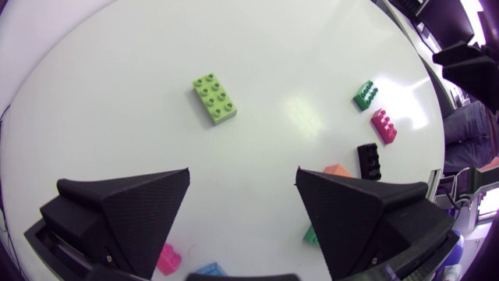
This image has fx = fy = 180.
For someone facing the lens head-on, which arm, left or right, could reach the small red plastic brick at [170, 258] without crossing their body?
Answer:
Right
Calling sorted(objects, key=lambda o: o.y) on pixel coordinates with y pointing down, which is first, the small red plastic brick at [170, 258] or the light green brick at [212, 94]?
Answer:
The light green brick
